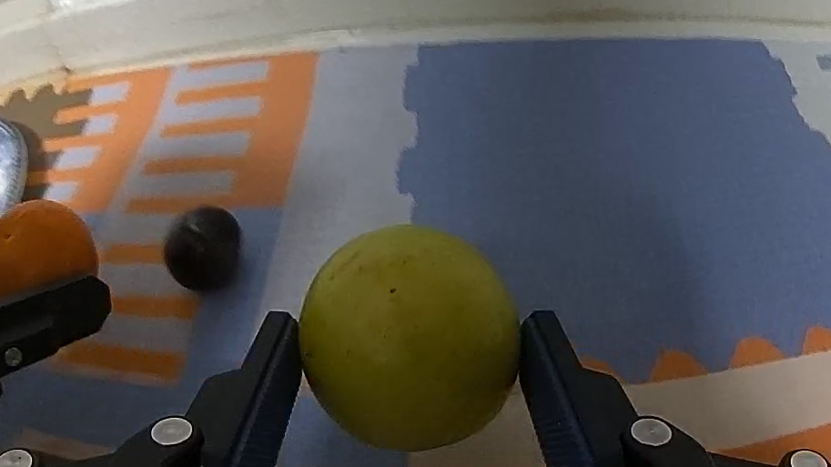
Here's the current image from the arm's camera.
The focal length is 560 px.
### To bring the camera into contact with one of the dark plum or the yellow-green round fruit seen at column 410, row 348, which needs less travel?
The yellow-green round fruit.

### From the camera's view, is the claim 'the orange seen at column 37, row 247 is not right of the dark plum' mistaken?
No.

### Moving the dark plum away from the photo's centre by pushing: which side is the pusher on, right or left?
Right.

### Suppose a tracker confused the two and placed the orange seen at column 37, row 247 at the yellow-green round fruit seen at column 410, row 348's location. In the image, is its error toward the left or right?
Right.

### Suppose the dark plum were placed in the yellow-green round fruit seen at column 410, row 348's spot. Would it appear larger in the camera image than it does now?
Yes.

